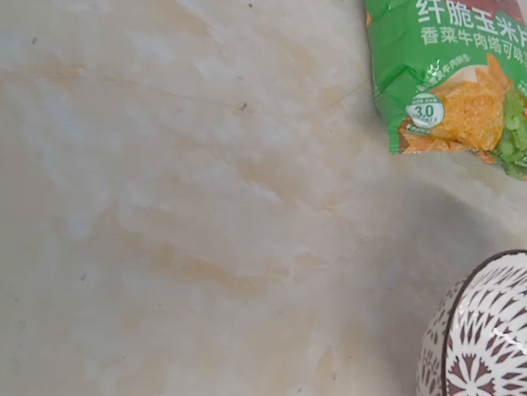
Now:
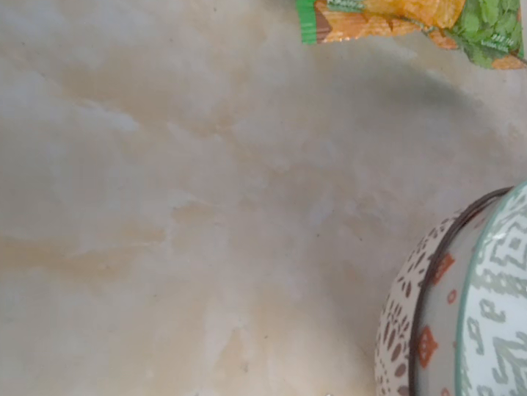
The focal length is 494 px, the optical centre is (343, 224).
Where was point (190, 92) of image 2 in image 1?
[310, 181]
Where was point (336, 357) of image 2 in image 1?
[399, 385]
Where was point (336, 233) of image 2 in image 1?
[402, 290]
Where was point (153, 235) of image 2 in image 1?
[281, 271]
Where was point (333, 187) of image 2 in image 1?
[401, 257]
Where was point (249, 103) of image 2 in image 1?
[347, 192]
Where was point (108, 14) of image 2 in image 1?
[266, 129]
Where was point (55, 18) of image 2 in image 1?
[238, 130]
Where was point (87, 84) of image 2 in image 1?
[251, 171]
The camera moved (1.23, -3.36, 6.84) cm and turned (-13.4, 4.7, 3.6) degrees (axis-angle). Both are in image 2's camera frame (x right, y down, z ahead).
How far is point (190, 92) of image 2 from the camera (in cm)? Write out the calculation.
Same point in image 1: (310, 181)
Lens distortion: small, but non-square pixels can throw off triangulation
Depth by eye ~ 16.7 cm
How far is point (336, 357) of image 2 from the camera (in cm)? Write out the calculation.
Same point in image 1: (399, 385)
Lens distortion: small, but non-square pixels can throw off triangulation
Depth by eye ~ 19.0 cm
